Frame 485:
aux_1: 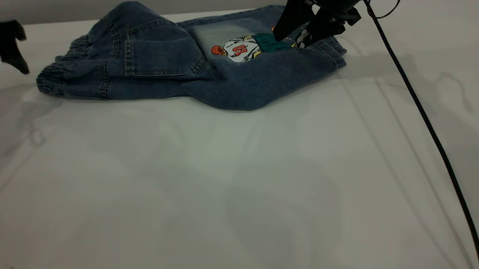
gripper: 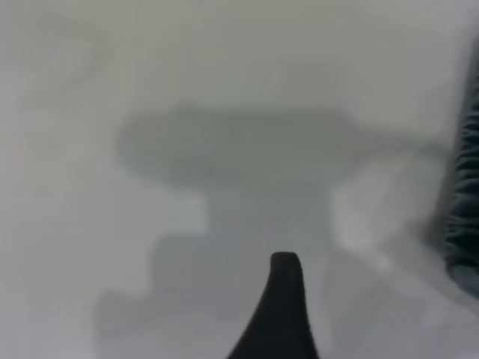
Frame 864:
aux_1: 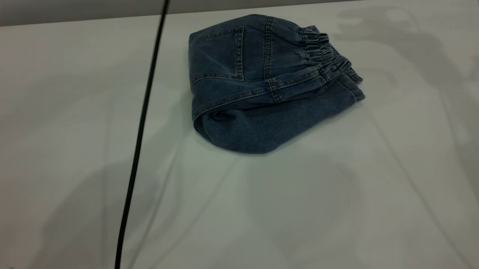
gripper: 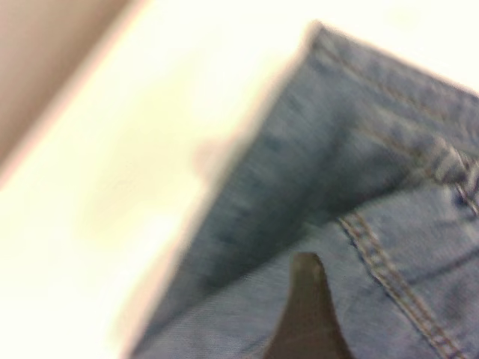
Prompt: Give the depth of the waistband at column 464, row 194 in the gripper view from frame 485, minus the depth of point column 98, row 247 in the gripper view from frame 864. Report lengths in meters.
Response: -0.112 metres

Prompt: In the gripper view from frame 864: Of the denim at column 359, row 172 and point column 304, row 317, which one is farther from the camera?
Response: the denim at column 359, row 172

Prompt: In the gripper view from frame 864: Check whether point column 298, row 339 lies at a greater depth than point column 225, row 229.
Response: no

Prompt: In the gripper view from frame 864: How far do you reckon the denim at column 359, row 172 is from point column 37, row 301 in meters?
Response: 0.218 metres

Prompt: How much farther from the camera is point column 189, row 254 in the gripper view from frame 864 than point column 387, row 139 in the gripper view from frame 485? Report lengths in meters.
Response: 0.106 metres

